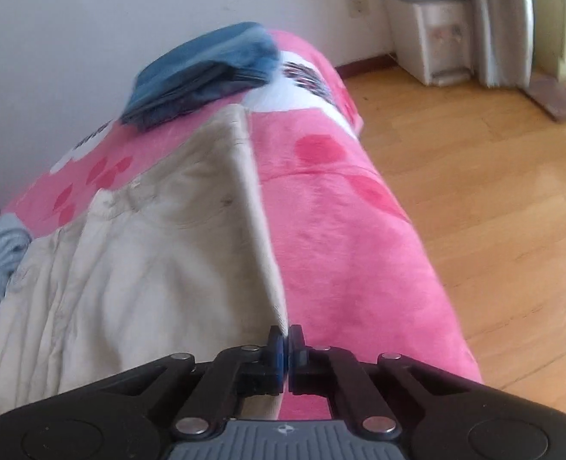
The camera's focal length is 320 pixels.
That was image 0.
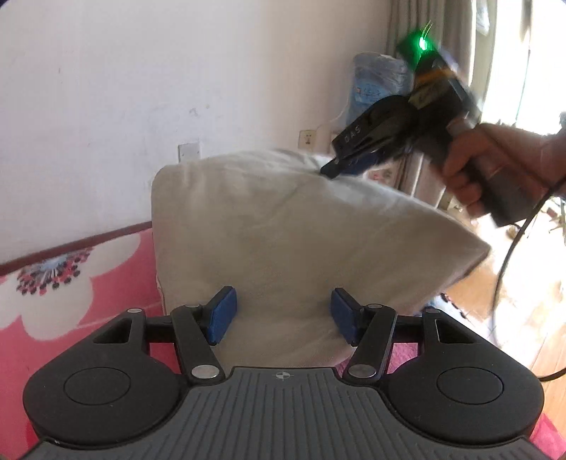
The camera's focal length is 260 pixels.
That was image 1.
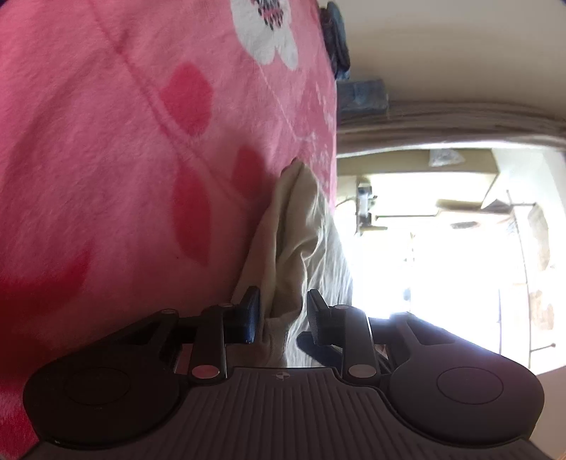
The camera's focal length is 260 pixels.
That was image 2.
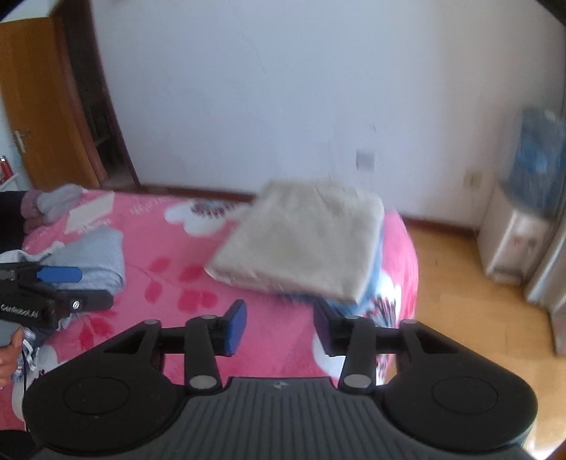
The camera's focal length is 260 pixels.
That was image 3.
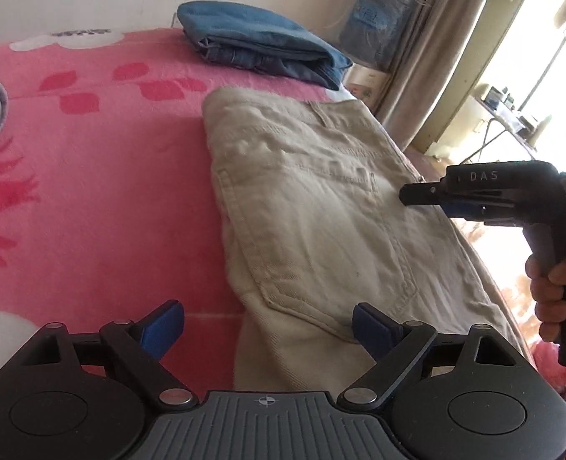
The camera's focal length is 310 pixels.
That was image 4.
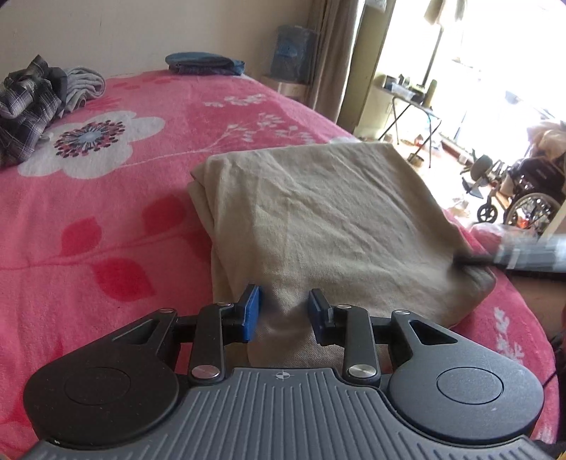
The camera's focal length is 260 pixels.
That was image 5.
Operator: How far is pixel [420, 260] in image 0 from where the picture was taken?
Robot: 19.4 centimeters
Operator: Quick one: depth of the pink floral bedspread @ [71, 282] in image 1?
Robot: 22.8 centimeters
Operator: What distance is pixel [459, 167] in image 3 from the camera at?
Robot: 95.9 centimeters
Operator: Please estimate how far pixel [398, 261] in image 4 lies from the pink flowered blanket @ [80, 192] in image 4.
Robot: 20.9 centimeters
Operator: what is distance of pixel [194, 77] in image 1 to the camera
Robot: 75.2 centimeters
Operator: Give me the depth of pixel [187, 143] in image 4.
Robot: 23.9 centimeters
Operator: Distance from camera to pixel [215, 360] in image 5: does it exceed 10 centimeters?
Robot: no
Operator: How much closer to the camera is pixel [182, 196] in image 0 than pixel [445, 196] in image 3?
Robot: 81.2 centimeters
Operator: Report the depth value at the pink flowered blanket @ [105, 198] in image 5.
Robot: 23.0 centimeters
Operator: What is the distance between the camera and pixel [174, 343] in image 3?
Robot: 8.5 centimeters
